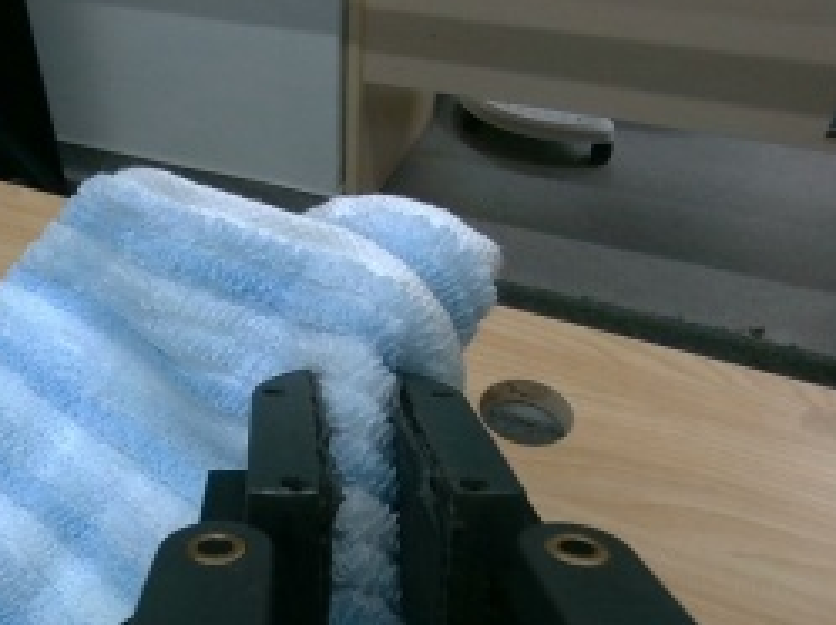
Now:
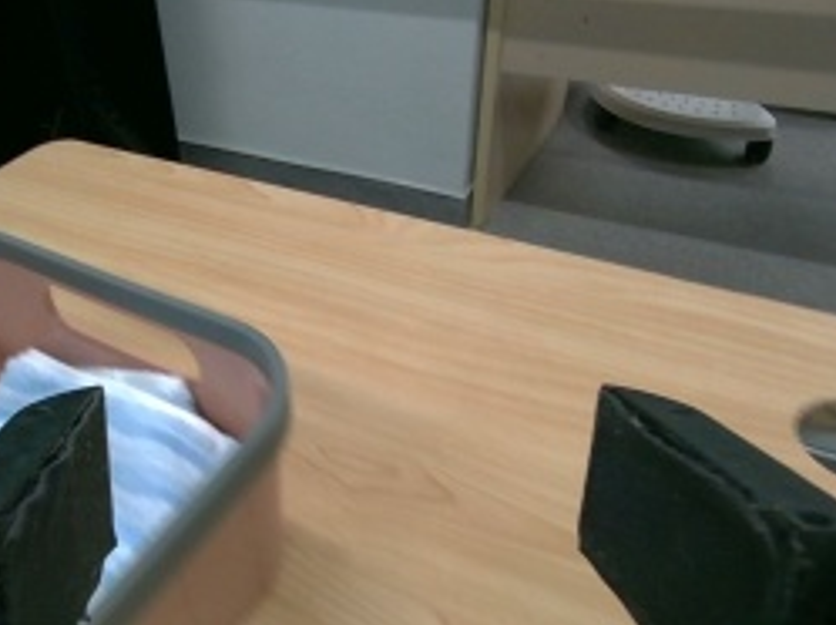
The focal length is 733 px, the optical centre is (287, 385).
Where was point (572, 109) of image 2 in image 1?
[442, 113]
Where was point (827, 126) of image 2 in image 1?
[661, 129]
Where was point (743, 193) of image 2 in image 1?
[587, 191]
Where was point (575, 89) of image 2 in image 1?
[443, 96]
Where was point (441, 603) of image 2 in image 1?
hidden
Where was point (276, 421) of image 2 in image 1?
hidden
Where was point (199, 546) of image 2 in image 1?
out of view
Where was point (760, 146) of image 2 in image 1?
[602, 148]
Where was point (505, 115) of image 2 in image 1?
[371, 121]
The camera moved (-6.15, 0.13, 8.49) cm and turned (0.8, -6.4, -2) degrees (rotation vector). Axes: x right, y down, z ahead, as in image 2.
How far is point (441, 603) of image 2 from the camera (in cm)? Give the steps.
Same point in image 1: hidden, so can't triangulate
Depth ≈ 25.6 cm
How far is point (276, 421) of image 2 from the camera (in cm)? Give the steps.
Same point in image 1: hidden, so can't triangulate
Depth ≈ 20.6 cm
